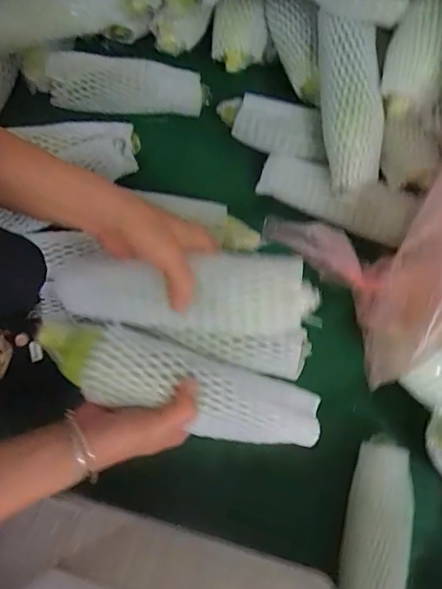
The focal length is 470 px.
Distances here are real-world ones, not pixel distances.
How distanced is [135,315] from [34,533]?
0.220m

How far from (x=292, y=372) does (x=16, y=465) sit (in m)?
0.239

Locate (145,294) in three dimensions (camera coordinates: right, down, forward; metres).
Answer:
(-0.063, 0.000, 0.395)

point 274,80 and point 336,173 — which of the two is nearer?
point 336,173

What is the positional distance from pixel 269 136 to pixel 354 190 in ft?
0.438

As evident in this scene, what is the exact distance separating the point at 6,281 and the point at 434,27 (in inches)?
20.63

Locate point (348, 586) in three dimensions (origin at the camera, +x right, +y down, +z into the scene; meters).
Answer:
(0.124, 0.283, 0.456)

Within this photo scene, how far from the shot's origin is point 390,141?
552mm

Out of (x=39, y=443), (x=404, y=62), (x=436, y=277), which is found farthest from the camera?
(x=404, y=62)

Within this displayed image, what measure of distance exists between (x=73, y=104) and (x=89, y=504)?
19.32 inches

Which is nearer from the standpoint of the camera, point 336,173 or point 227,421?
point 227,421

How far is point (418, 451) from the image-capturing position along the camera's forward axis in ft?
1.746

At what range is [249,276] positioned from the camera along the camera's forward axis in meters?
0.365

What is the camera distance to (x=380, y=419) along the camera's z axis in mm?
554

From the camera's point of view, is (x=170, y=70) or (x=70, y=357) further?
(x=170, y=70)

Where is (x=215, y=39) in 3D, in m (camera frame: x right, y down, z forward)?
(-0.007, -0.327, 0.602)

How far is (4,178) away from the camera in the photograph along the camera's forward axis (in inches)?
14.23

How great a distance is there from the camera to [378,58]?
0.522 metres

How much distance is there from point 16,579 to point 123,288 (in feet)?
0.877

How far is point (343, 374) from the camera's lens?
0.584 meters

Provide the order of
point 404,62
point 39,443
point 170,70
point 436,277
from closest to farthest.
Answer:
point 39,443 < point 436,277 < point 404,62 < point 170,70

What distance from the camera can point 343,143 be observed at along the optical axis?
52.3 centimetres

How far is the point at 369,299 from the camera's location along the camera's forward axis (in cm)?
48.4
